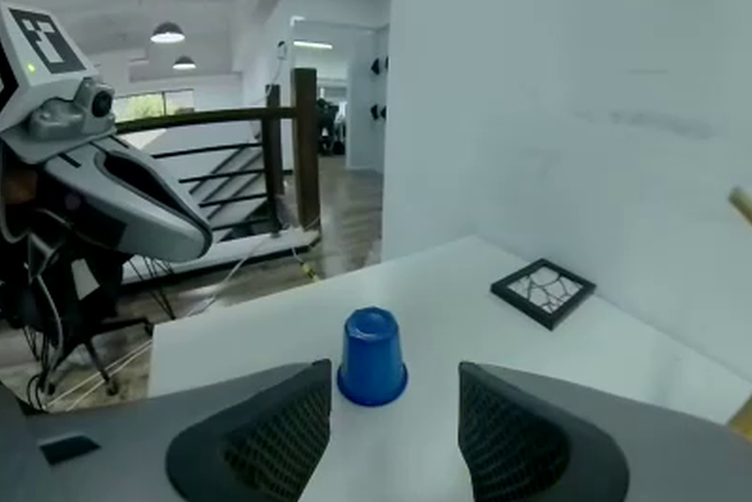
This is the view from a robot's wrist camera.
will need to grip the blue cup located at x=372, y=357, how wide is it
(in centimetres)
about 5.4 centimetres
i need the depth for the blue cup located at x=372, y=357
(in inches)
about 9.3 inches
